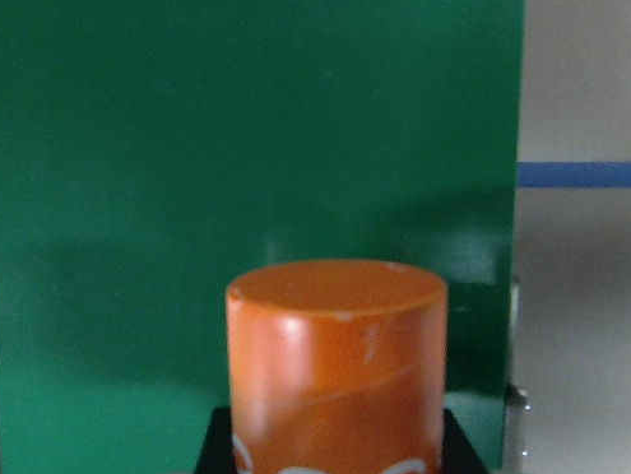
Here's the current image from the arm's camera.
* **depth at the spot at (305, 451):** 4.5 in
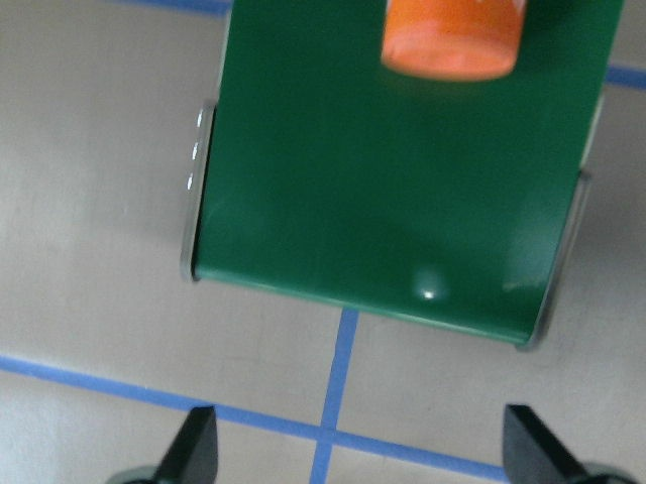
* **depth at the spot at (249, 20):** 7.4 in
